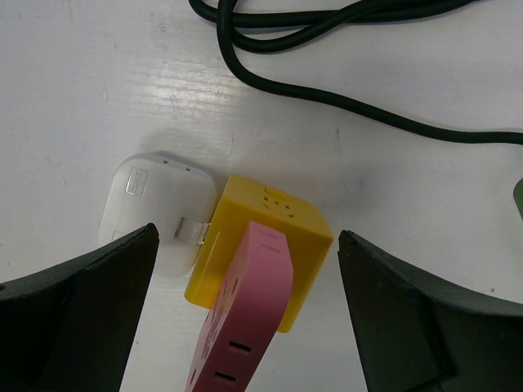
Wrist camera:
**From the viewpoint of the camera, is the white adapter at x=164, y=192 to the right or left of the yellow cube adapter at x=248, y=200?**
left

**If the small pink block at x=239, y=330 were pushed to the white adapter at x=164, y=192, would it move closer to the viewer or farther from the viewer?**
farther

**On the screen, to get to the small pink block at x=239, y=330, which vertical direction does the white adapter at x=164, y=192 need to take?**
down

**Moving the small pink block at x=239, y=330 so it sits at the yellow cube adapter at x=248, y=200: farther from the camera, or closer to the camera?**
farther

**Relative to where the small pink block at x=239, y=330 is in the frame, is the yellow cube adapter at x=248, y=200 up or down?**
up

